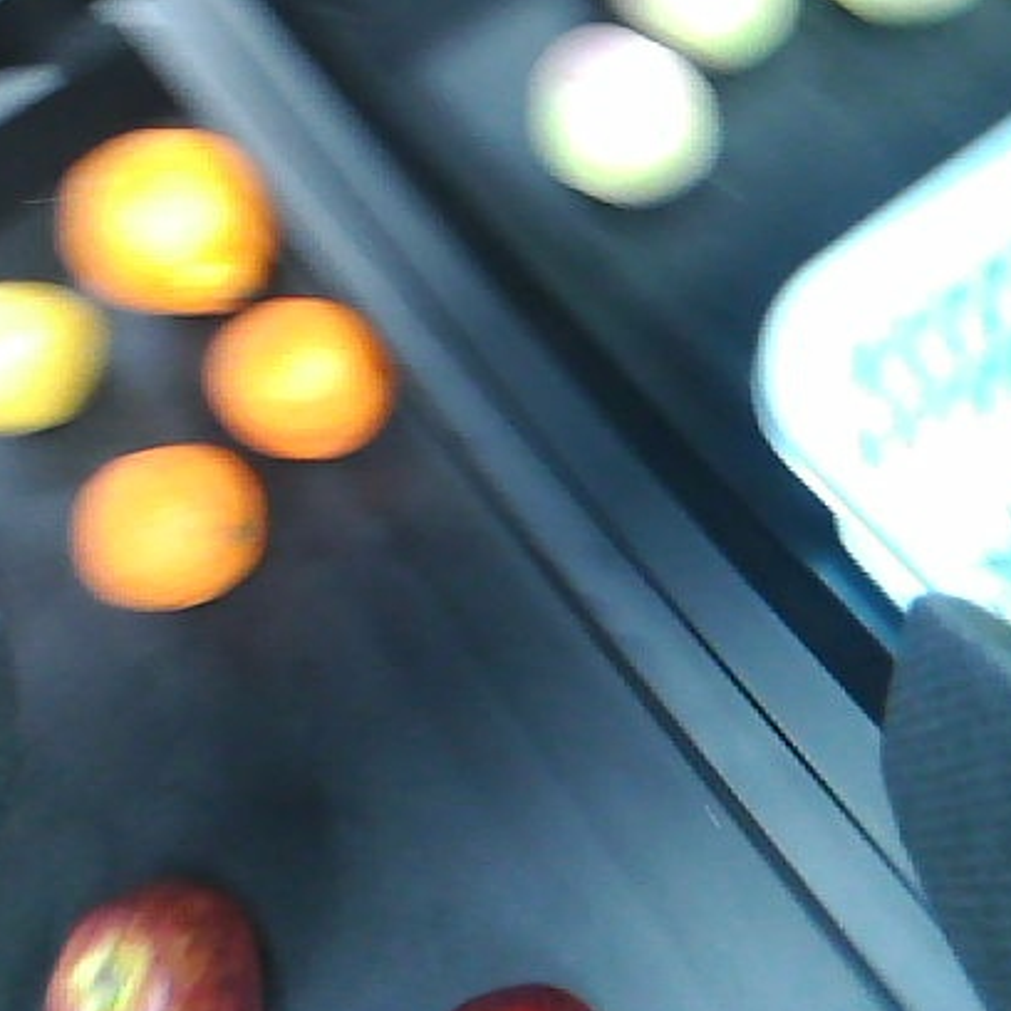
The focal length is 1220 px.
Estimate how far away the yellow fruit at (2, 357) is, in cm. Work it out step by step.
Physical size ~ 7.5 cm
Edges: (2, 283), (2, 434)
Apparent size = 434 - 283 = 151 px
Distance = focal length * physical size / apparent size = 1220 * 7.5 / 151 = 60.6 cm
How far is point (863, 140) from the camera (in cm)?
60.7
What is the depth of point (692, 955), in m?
0.45
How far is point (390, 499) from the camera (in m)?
0.58
